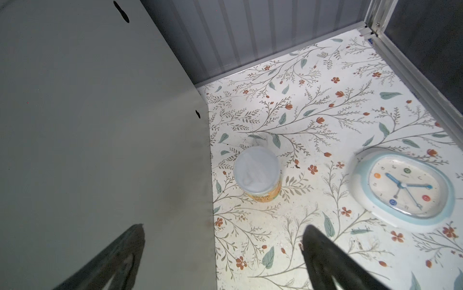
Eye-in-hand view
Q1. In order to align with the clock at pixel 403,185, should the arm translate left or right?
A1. Right, I think.

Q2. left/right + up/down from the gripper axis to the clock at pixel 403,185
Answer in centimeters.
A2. It's 25.9 cm to the right and 6.9 cm down.

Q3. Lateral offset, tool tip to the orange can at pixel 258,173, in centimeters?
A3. Maybe 5.9 cm to the right.

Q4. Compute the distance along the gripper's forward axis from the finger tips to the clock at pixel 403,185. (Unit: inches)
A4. Roughly 4.5 in.

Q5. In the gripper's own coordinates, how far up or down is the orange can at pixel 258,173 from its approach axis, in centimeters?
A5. It's 7.2 cm down in the gripper's frame.

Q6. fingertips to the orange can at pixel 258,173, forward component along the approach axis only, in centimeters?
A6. About 14.9 cm.

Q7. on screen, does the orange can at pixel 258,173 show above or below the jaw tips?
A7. The orange can at pixel 258,173 appears above the jaw tips in the image.

